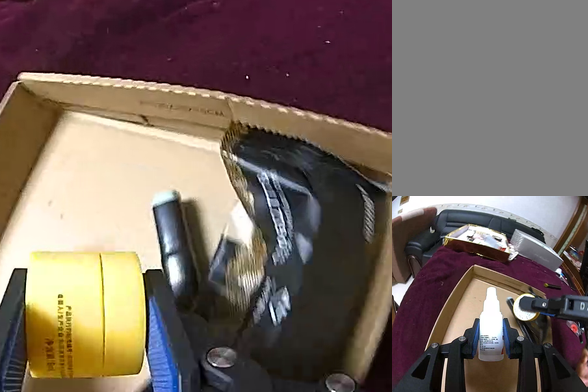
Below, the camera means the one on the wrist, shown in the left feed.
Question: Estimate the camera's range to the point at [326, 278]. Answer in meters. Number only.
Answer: 0.117

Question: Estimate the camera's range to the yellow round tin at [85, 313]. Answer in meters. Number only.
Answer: 0.098

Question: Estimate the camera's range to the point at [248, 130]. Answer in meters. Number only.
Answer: 0.145

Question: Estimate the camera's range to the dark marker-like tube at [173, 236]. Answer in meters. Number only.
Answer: 0.162

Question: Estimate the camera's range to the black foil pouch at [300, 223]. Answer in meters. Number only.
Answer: 0.122

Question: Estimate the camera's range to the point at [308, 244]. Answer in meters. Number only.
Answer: 0.119

